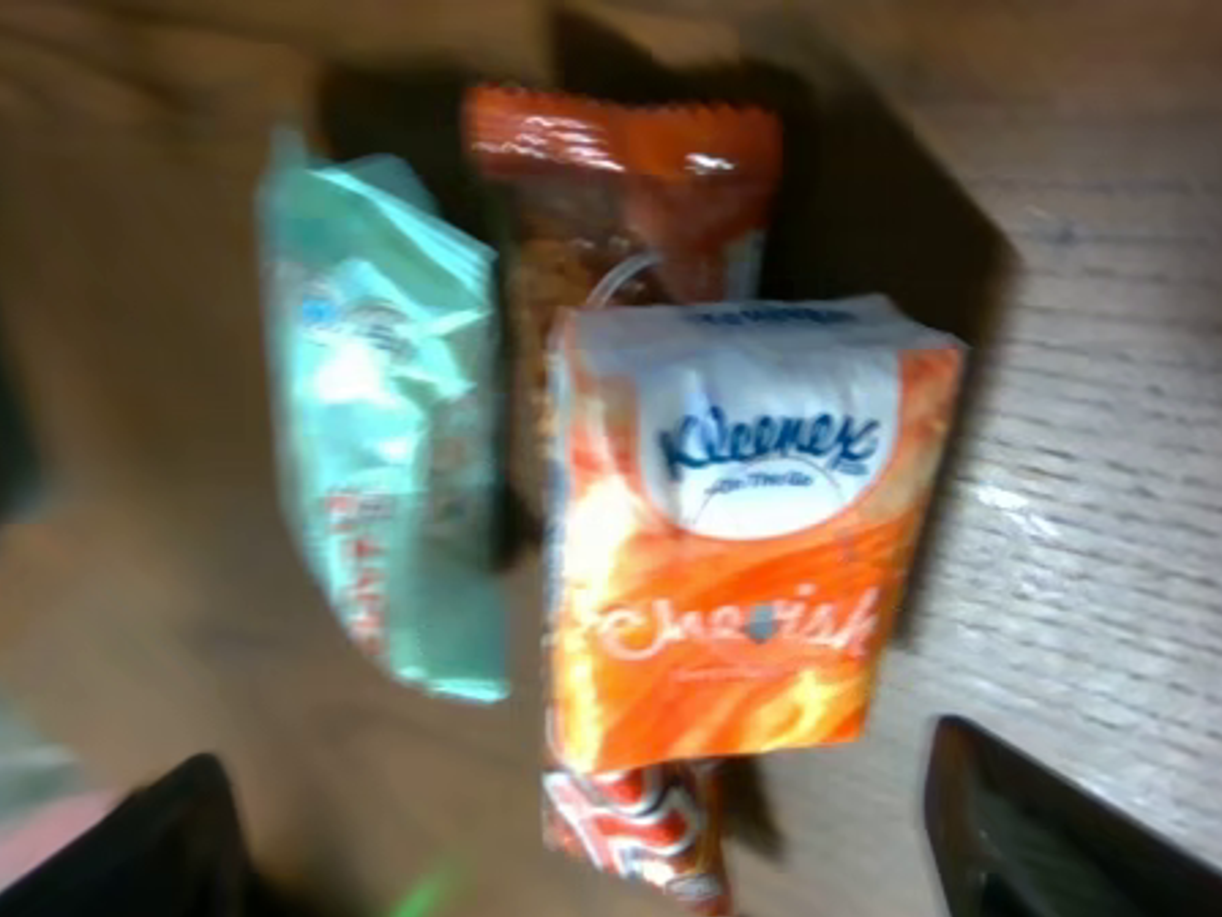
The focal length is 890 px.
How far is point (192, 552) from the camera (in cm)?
34.2
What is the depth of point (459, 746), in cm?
27.4
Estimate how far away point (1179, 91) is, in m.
0.103
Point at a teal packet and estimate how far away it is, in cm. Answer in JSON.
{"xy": [380, 323], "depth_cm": 15.2}
